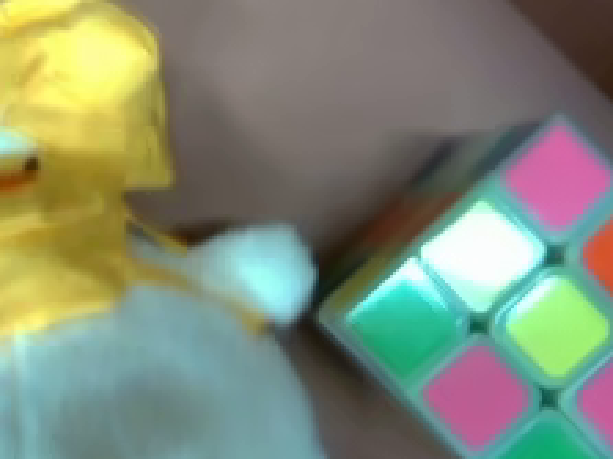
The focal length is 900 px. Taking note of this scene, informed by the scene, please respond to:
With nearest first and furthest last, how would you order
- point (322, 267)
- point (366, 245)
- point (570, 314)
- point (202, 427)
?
1. point (202, 427)
2. point (570, 314)
3. point (366, 245)
4. point (322, 267)

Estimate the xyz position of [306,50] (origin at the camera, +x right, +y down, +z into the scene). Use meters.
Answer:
(-0.001, -0.045, 0.229)

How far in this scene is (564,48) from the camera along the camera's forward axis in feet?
0.768

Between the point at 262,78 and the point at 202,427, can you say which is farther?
the point at 262,78

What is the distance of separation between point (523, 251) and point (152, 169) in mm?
77

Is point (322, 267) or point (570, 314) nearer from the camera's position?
point (570, 314)

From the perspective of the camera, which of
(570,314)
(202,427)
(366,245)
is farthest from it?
(366,245)

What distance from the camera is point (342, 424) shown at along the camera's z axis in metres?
0.231

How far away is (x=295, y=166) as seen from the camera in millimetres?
230

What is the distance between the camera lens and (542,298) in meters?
0.177

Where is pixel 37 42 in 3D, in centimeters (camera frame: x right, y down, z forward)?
(-5.7, -4.0, 18.4)

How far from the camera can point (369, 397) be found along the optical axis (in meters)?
0.232

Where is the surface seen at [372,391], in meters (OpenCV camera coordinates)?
(0.015, 0.040, 0.232)

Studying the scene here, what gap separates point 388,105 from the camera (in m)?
0.233

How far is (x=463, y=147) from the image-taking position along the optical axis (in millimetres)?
223

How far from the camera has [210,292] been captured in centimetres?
17.4

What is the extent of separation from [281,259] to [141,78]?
0.158ft

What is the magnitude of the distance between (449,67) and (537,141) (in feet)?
0.203

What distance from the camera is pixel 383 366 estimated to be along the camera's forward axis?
0.173 meters

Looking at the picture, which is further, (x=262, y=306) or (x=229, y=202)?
(x=229, y=202)

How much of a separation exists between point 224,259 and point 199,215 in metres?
0.046

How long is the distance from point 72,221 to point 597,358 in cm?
10.0
